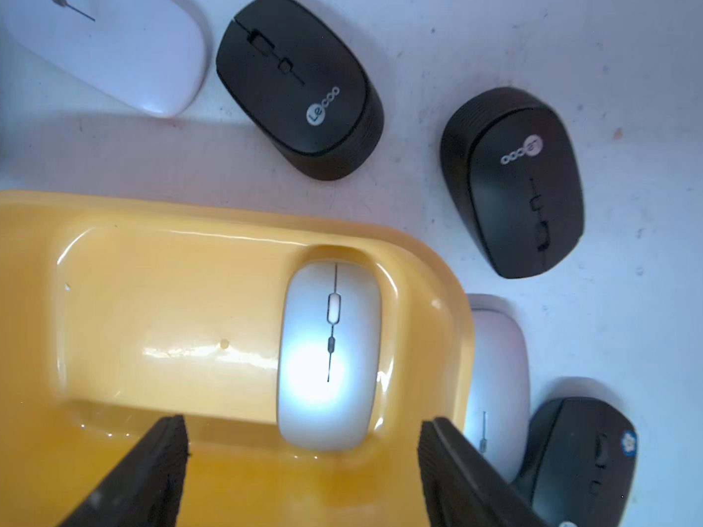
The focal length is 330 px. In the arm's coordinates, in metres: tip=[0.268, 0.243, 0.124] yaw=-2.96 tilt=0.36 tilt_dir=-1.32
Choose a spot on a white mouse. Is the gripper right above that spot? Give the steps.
White mouse: at (327, 379)
Where the gripper would land: (318, 327)
Gap right in the picture ≈ 0.005 m
Gap up in the picture ≈ -0.028 m
Picture right, in the arm's axes = (cos(yaw), sin(yaw)) = (cos(-2.96), sin(-2.96)) = (-0.984, -0.181)
Picture up, in the arm's axes = (-sin(yaw), cos(yaw)) = (0.181, -0.984)
Move = gap right * picture right + gap up * picture up = 0.005 * (-0.984, -0.181) + (-0.028) * (0.181, -0.984) = (-0.010, 0.027) m
Goal = tip + move = (0.268, 0.243) + (-0.010, 0.027) = (0.258, 0.270) m
Length of the move = sqrt((-0.010)^2 + 0.027^2) = 0.029 m
Lined up (within 0.02 m)? 0.029 >= 0.02, so no
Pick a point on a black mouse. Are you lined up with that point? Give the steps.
Black mouse: at (291, 72)
Where the gripper would land: (318, 327)
Gap right in the picture ≈ -0.015 m
Gap up in the picture ≈ 0.124 m
Picture right, in the arm's axes = (cos(yaw), sin(yaw)) = (cos(-2.96), sin(-2.96)) = (-0.984, -0.181)
Picture up, in the arm's axes = (-sin(yaw), cos(yaw)) = (0.181, -0.984)
Move = gap right * picture right + gap up * picture up = -0.015 * (-0.984, -0.181) + 0.124 * (0.181, -0.984) = (0.037, -0.119) m
Goal = tip + move = (0.268, 0.243) + (0.037, -0.119) = (0.305, 0.124) m
Length of the move = sqrt(0.037^2 + (-0.119)^2) = 0.125 m
Lined up (within 0.02 m)? 0.125 >= 0.02, so no
